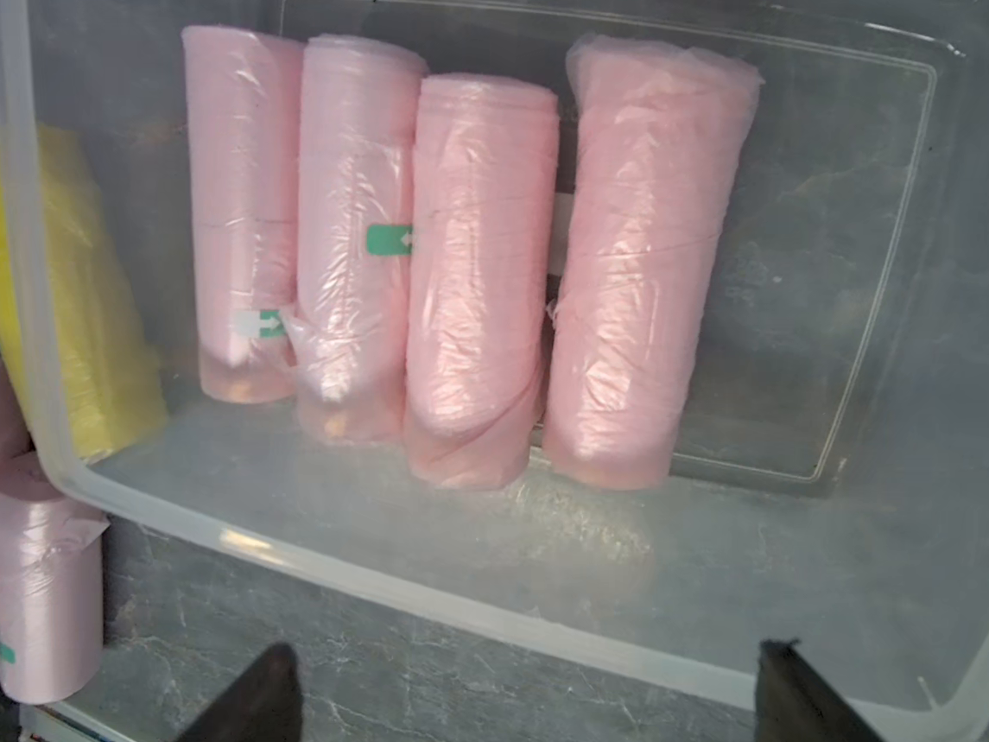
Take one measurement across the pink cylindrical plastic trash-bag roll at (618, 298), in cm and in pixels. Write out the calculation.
Actual span: about 13.1 cm
Endpoints: (582, 480), (669, 45)
Apparent span = sqrt((669 - 582)^2 + (480 - 45)^2) = 444 px
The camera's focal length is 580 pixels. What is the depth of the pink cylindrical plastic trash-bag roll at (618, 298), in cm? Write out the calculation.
Depth = focal length * actual span / apparent span = 580 * 13.1 / 444 = 17.1 cm
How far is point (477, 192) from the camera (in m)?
0.18
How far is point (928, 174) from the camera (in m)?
0.20
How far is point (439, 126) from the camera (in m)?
0.18
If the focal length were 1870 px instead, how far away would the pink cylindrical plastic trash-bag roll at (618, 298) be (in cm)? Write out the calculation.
Depth = focal length * actual span / apparent span = 1870 * 13.1 / 444 = 55.2 cm
